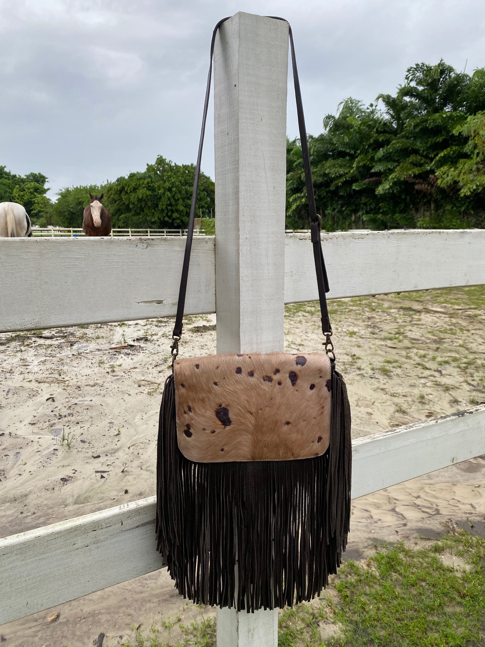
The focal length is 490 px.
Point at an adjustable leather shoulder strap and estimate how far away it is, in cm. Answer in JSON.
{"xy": [309, 191], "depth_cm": 79.4}
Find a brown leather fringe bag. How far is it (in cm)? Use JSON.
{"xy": [255, 457], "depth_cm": 77.8}
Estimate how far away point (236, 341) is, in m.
0.84
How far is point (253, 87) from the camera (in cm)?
76.6
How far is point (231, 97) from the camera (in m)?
0.77
